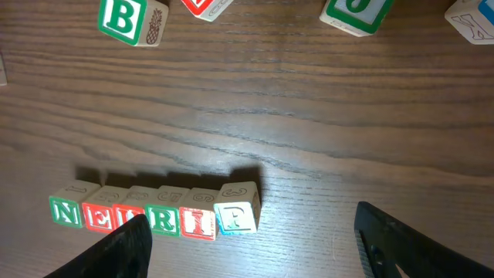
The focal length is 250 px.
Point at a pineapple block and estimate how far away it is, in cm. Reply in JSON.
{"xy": [133, 18], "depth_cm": 15.7}
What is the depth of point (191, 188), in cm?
22.9
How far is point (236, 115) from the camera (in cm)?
19.8
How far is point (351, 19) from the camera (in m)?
0.136
